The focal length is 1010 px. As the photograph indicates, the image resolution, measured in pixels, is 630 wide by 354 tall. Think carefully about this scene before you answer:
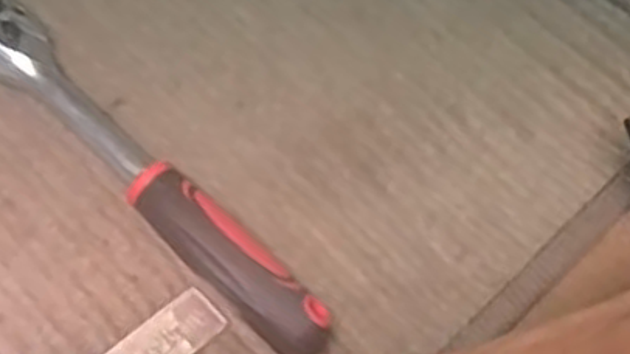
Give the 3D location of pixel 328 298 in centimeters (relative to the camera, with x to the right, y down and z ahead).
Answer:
(0.5, 5.0, 41.9)

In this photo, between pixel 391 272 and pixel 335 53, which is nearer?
pixel 391 272

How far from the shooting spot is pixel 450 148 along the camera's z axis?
451 mm

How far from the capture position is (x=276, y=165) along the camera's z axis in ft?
1.48

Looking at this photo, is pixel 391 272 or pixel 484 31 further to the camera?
pixel 484 31

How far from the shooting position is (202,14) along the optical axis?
1.587ft

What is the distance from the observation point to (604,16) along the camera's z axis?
476 mm

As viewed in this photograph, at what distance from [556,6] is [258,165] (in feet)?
0.53

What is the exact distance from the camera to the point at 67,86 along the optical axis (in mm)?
441

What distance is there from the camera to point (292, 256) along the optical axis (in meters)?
0.43

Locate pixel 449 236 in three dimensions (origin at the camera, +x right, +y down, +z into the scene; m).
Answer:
(0.057, 0.025, 0.433)

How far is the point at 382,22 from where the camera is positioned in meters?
0.48

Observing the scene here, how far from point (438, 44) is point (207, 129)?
11.6 centimetres

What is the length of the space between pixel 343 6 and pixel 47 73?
14.2 centimetres

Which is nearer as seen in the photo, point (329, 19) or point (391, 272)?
point (391, 272)

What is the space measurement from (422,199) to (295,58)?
9.1 cm

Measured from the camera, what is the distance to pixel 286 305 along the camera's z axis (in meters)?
0.39

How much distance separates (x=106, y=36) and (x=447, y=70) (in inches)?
6.46

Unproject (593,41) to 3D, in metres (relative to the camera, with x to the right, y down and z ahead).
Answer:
(0.131, -0.064, 0.469)

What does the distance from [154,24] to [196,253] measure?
13.4cm

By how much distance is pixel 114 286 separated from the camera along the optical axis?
424 mm
